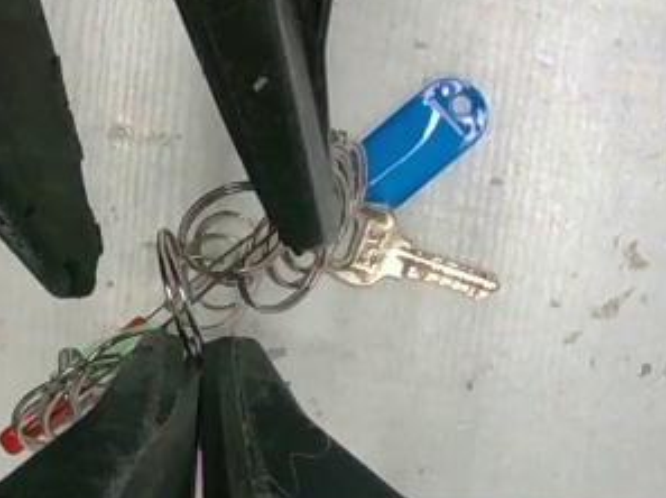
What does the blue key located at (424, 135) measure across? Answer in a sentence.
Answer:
Measured across, the blue key located at (424, 135) comes to 2cm.
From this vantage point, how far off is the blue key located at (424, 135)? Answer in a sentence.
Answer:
The camera sees the blue key located at (424, 135) at a depth of 29cm.
